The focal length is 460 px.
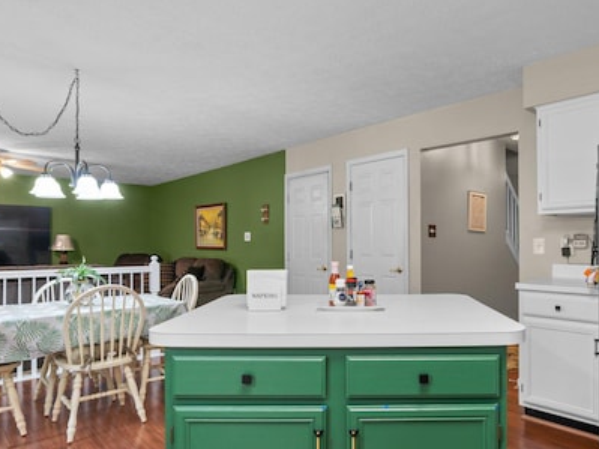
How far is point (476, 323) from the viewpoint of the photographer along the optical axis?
1.43m

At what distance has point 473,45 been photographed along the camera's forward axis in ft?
9.23

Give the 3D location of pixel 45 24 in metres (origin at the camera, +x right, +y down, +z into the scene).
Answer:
(-1.35, -1.08, 2.78)

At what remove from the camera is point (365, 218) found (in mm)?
4802

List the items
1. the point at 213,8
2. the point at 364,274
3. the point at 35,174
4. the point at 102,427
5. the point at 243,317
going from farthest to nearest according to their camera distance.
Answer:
the point at 35,174 > the point at 364,274 > the point at 102,427 > the point at 213,8 > the point at 243,317

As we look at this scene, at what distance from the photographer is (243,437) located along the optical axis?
140cm

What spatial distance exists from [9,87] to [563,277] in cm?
427

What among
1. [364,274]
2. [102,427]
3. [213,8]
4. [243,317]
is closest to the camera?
[243,317]

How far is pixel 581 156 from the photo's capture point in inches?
107

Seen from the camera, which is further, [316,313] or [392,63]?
[392,63]

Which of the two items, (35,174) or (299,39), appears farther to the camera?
(35,174)

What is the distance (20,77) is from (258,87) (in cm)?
164

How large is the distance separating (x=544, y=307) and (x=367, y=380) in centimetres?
180

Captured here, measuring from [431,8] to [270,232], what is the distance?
13.6 feet

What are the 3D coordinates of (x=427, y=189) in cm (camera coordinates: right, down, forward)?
(127, -34, 444)

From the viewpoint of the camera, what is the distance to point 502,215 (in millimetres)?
5477

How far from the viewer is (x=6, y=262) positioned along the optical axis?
7848mm

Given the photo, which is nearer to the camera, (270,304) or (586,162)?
(270,304)

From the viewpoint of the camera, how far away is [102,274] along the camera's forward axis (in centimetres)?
481

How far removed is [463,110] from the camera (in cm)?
389

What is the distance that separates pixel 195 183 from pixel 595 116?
6.36 metres

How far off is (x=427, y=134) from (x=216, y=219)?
4.04 meters

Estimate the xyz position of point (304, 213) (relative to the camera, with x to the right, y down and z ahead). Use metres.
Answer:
(0.08, -0.12, 5.62)
